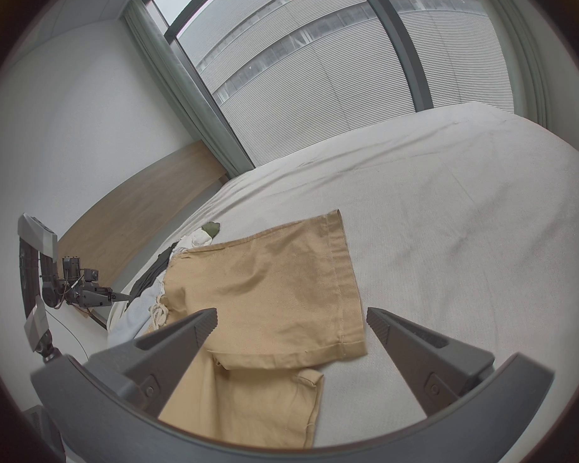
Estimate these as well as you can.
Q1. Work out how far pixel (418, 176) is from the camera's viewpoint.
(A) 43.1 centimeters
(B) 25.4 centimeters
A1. (B) 25.4 centimeters

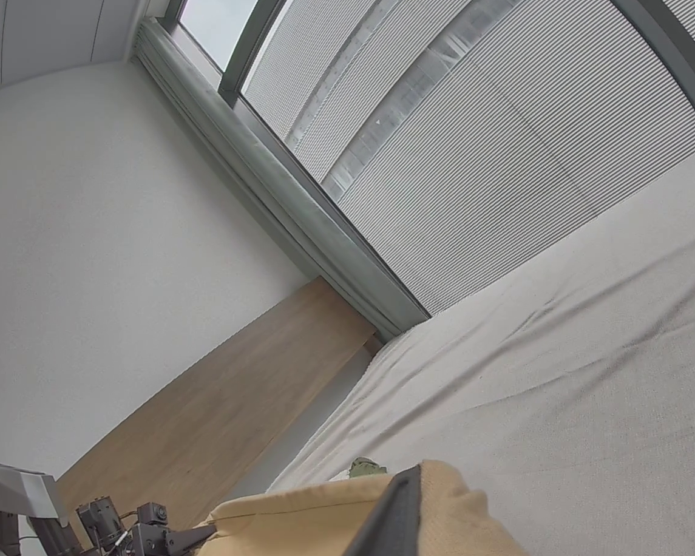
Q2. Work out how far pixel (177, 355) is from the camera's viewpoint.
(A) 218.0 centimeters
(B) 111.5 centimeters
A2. (B) 111.5 centimeters

